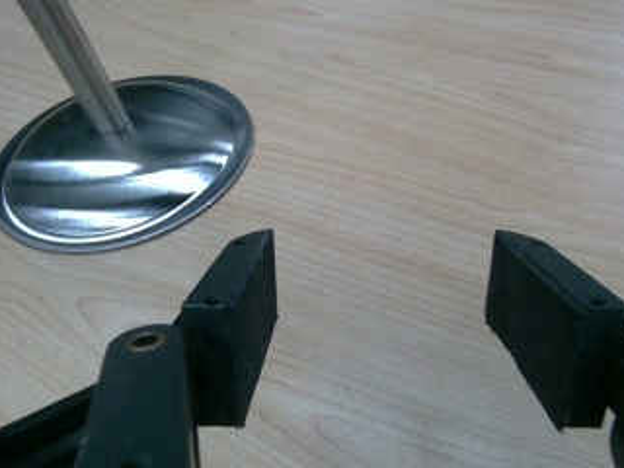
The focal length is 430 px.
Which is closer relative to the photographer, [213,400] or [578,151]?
[213,400]

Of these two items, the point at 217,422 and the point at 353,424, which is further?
the point at 353,424

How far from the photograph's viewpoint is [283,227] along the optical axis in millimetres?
211

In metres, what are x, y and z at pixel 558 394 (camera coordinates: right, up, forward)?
(0.045, -0.029, 0.073)

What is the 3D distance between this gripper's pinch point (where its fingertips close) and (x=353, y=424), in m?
0.07

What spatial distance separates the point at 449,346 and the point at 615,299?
4.11 inches

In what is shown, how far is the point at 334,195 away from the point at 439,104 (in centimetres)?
10.0

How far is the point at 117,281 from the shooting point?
201 millimetres

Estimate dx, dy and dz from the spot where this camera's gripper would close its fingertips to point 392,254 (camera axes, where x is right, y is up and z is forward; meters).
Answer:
(0.020, -0.003, 0.084)

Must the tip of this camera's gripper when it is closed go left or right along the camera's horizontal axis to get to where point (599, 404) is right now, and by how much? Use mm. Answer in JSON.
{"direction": "right", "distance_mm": 32}

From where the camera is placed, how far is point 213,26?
341 millimetres

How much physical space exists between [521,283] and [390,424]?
0.09m

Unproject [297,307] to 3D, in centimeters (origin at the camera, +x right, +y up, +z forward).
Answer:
(-0.6, -3.1, 18.3)

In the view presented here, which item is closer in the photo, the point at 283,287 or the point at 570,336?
the point at 570,336

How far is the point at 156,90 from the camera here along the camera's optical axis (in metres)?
0.28

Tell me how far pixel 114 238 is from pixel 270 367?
4.07 inches

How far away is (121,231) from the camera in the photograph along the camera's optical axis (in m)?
0.21

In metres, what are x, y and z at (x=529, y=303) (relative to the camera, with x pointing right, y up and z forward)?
(0.044, -0.014, 0.082)

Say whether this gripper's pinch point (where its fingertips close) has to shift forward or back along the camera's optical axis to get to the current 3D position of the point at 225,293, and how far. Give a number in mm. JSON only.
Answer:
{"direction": "back", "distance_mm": 36}

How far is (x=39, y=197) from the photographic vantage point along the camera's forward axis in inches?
9.09

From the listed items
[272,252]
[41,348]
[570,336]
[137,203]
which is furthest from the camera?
[137,203]

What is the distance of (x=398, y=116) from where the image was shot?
0.839ft

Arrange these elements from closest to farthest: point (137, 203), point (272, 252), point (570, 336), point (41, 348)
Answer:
1. point (570, 336)
2. point (272, 252)
3. point (41, 348)
4. point (137, 203)

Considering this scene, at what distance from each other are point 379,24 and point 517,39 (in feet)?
0.34

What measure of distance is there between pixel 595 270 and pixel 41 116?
1.074 ft

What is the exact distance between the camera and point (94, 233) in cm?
21.5

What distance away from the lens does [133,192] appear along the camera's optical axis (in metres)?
0.23
